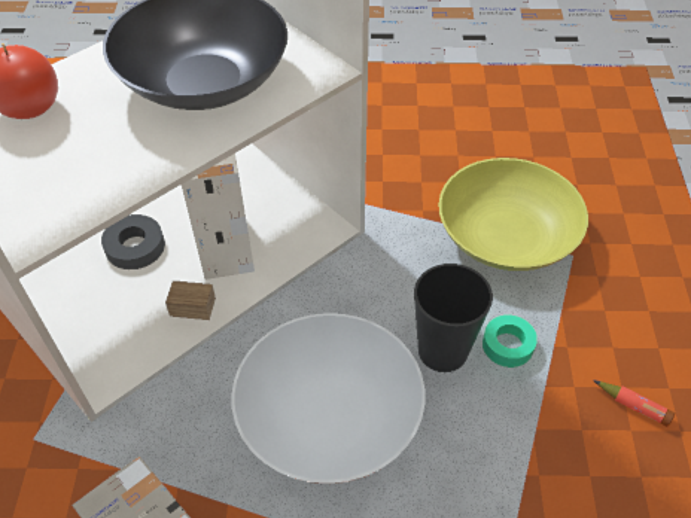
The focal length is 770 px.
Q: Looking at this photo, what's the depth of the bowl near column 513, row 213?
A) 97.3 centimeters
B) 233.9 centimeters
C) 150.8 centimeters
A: A
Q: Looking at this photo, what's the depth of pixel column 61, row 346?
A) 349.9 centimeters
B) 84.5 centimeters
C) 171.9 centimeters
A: B
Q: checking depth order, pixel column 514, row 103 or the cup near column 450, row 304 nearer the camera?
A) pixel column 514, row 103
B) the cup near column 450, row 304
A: B
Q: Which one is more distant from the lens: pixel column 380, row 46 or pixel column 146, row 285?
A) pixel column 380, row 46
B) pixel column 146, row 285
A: A
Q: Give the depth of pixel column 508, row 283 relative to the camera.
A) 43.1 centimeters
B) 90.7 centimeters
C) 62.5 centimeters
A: B
